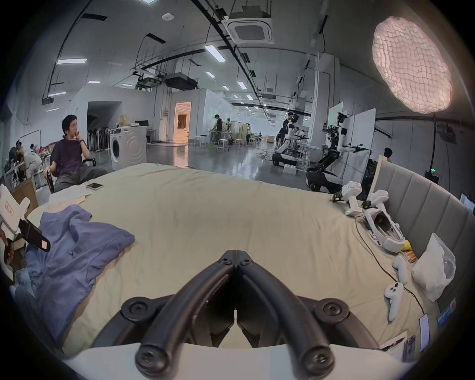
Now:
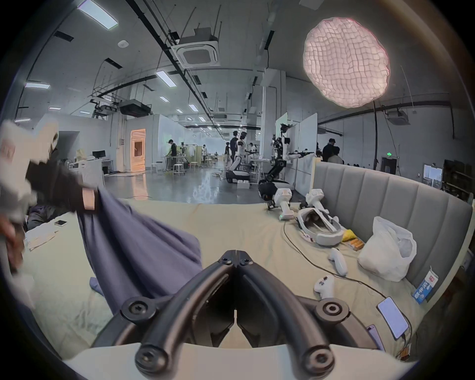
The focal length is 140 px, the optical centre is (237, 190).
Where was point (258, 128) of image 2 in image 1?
[307, 113]
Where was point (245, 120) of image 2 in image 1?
[294, 103]
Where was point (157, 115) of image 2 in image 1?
[203, 90]
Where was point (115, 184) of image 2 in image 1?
[157, 152]
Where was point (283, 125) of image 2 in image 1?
[340, 115]
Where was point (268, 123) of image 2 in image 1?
[320, 110]
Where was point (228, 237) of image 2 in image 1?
[305, 226]
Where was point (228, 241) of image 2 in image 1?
[305, 231]
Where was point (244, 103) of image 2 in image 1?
[294, 86]
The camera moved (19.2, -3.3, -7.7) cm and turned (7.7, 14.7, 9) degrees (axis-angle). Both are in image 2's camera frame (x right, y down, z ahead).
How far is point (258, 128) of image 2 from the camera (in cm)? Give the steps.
Match in image 1: (307, 113)
Lens distortion: too large to triangulate
Estimated depth: about 668.3 cm
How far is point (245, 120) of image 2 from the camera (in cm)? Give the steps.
Match in image 1: (294, 103)
Lens distortion: too large to triangulate
Estimated depth: about 698.5 cm
